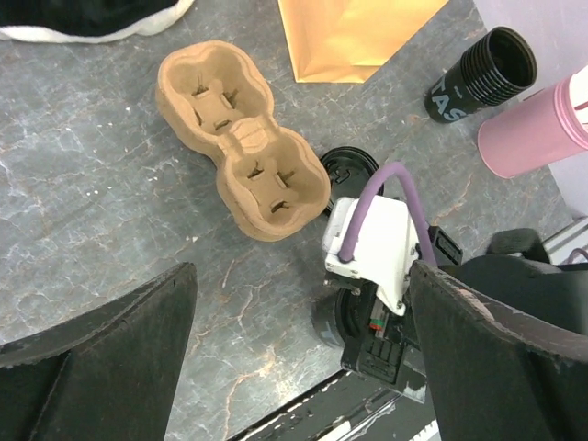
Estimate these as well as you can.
Operator: Can you tell how far the surface at column 553, row 132 is from the camera? I need it in inches. No need to be exact. Number only.
Robot: 21
Operator: Report the depth value at the surface at column 506, row 121. I need it in inches. No need to be exact. Number only.
Robot: 24
Operator: Does the surface at column 300, row 100 lie farther from the camera than the surface at column 479, row 423? Answer yes or no.
Robot: yes
Operator: Depth-wise, which is further back, the surface at column 41, row 274 or the surface at column 306, row 310?
Robot: surface at column 306, row 310
Operator: distance the surface at column 41, row 274 and the surface at column 553, row 132
I need it in inches. No need to be exact. Number only.
Robot: 25
